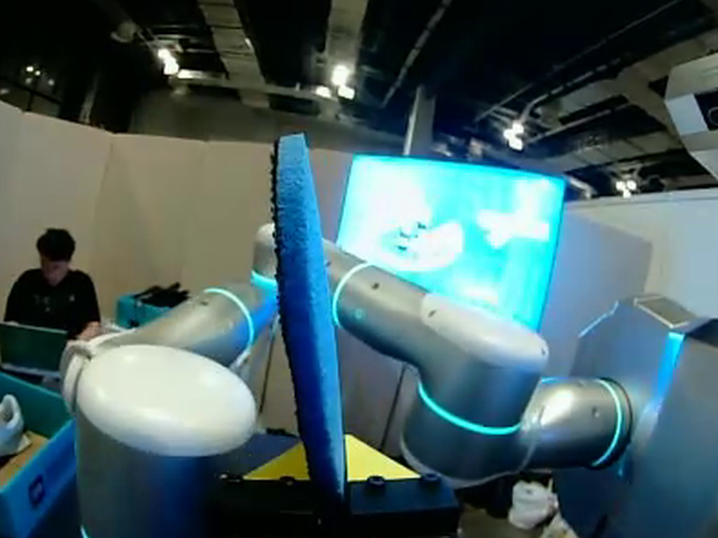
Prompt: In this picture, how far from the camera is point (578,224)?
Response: 2.21 metres

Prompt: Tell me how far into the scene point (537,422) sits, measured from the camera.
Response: 0.37 metres

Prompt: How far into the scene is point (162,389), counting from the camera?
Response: 0.15 metres

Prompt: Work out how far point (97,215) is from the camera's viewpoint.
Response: 2.41 metres

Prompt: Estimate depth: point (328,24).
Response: 4.16 metres

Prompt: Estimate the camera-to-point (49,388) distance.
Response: 0.85 metres

